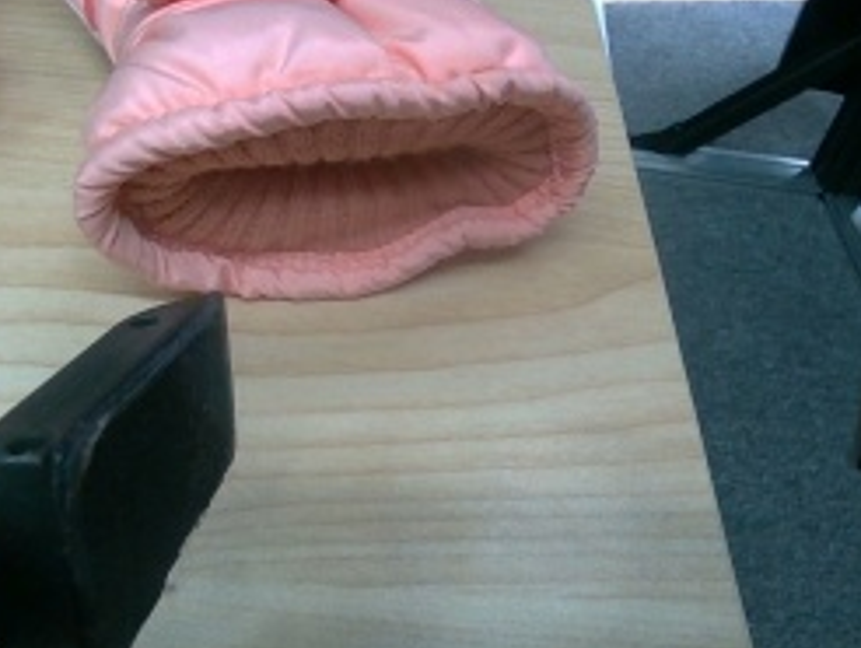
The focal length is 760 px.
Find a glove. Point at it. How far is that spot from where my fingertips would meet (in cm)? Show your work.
Where the fingertips would meet: at (528, 345), depth ~ 11.2 cm
Glove: at (341, 134), depth ~ 13.2 cm
Ahead = object depth - fingertip depth = 13.2 - 11.2 = 2.0 cm
Right of the fingertips ~ -3.1 cm
Down from the fingertips ~ -3.5 cm
Total distance = sqrt(ahead**2 + right**2 + down**2) = sqrt(2.0**2 + (-3.1)**2 + (-3.5)**2) = 5.1 cm
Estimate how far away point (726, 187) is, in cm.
124.9
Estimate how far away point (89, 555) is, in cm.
6.4
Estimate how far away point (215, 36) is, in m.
0.13
